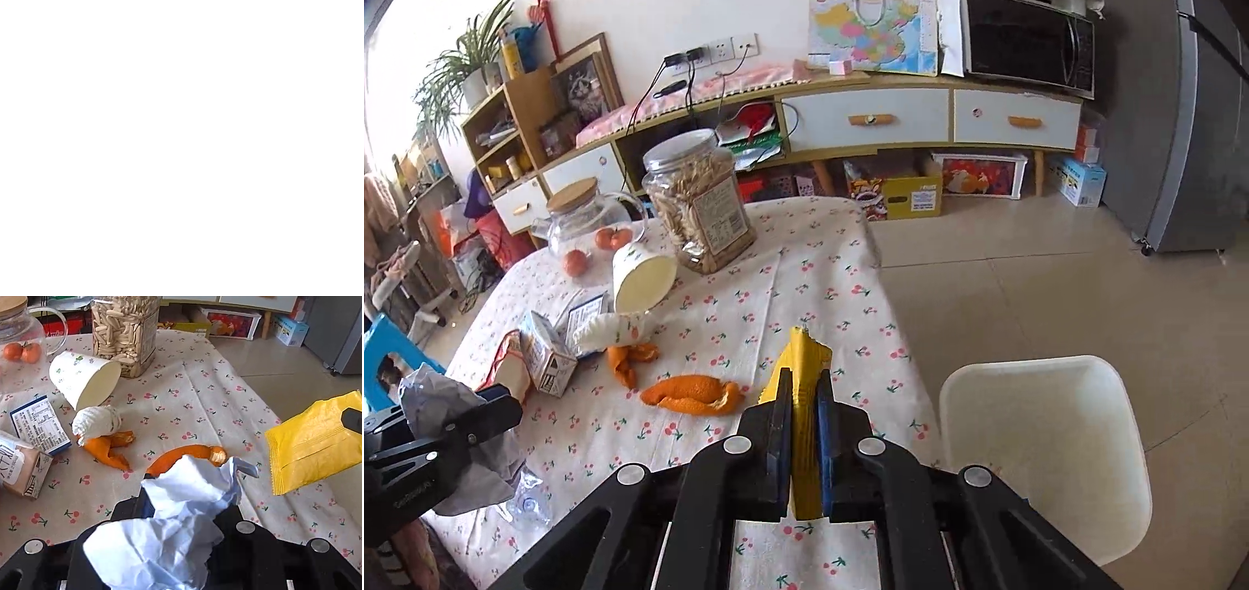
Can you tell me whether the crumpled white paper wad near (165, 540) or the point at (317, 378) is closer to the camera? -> the crumpled white paper wad near (165, 540)
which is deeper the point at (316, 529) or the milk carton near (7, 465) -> the point at (316, 529)
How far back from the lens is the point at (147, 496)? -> around 9.6 cm
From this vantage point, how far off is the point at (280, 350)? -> around 123.3 cm
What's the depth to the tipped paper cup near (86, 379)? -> around 27.2 cm
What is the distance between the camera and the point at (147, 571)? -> around 6.4 cm
